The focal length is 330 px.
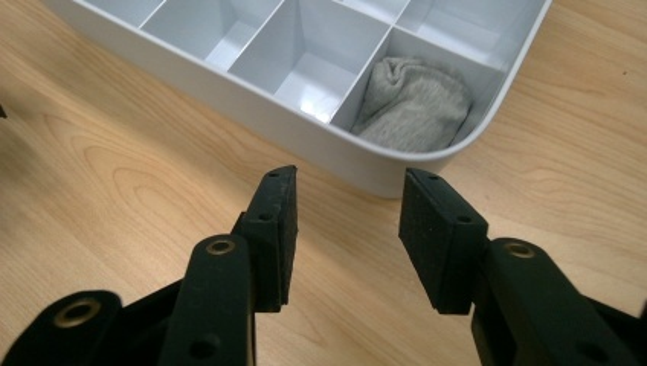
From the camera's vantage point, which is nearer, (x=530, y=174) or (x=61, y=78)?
(x=530, y=174)

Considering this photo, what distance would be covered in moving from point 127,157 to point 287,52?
0.424 ft

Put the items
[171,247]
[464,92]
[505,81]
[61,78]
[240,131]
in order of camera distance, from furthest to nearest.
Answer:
[61,78]
[240,131]
[171,247]
[464,92]
[505,81]

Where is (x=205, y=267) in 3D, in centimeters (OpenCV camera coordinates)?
(-2.2, 1.6, 6.3)

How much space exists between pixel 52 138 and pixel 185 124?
0.10m

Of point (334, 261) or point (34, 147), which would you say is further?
point (34, 147)

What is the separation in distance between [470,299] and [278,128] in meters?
0.13

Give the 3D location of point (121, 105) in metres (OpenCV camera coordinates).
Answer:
(-0.145, -0.055, 0.237)

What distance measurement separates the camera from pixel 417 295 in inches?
7.29

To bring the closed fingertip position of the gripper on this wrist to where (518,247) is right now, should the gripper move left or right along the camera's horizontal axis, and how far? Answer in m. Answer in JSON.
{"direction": "right", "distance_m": 0.033}

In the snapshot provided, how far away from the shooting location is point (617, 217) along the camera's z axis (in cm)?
19.2

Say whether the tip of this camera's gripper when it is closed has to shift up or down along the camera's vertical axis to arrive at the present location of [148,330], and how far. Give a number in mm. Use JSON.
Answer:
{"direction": "down", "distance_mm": 21}

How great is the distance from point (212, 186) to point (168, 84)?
0.09m

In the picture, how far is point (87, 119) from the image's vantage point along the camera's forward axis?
0.772 ft

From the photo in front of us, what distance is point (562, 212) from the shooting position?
7.65 inches

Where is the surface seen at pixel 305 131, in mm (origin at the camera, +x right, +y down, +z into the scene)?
(-8, -23, 151)

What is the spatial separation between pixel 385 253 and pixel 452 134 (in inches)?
3.05

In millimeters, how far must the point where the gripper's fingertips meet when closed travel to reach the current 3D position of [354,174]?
65

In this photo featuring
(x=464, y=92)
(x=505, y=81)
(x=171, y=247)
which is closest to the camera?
(x=505, y=81)

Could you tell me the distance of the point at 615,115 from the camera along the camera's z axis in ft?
0.69

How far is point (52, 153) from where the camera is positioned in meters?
0.23

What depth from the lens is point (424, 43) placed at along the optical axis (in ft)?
0.56

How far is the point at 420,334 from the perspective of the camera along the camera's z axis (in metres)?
0.18

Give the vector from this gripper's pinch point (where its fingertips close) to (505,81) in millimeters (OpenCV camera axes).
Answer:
(65, -48, 22)

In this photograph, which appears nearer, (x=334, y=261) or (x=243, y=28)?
(x=334, y=261)

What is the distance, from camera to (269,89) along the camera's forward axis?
21.9 cm

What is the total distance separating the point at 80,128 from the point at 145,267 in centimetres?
11.6
